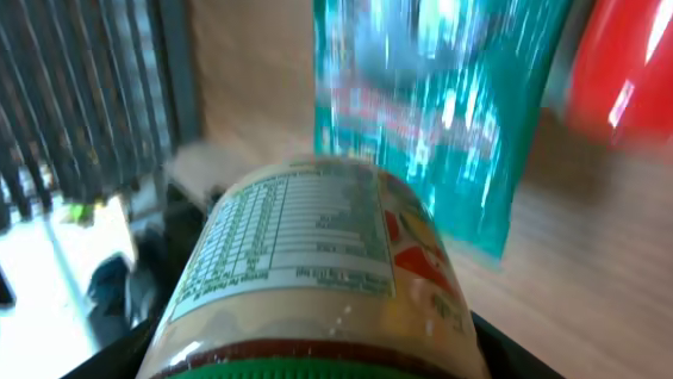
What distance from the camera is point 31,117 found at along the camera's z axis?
368 millimetres

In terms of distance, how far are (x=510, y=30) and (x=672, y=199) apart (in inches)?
4.00

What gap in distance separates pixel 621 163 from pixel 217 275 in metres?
0.184

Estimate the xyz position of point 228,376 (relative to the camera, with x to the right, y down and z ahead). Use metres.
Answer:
(-0.015, 0.026, 0.054)

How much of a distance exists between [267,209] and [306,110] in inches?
10.27

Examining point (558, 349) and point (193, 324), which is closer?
point (193, 324)

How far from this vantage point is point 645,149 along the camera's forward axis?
168 millimetres

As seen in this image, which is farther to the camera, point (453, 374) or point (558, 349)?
point (558, 349)

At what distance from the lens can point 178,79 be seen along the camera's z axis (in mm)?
472

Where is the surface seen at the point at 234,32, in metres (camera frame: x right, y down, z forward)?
(-0.103, -0.158, 0.381)

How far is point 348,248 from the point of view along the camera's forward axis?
7.1cm

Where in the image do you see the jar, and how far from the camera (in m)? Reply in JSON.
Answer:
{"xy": [319, 271], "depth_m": 0.067}

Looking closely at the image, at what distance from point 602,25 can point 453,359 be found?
0.113m

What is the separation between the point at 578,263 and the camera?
205mm

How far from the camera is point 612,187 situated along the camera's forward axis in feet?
0.596

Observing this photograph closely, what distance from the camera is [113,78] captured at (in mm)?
413

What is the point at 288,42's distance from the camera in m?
0.322

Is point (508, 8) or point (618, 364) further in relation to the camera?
point (618, 364)
